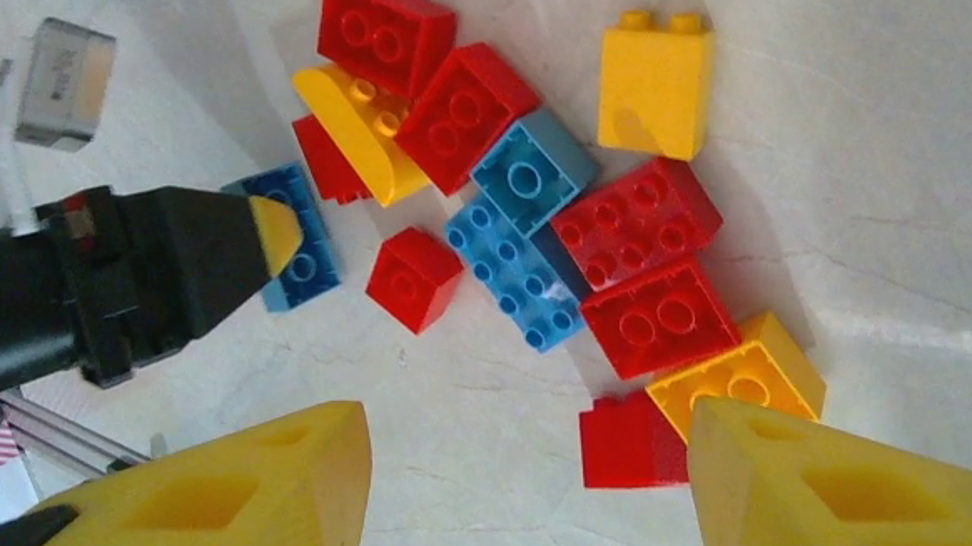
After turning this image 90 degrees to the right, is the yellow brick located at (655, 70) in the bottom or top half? bottom
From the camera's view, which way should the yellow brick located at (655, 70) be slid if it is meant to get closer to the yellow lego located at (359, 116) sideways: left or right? left
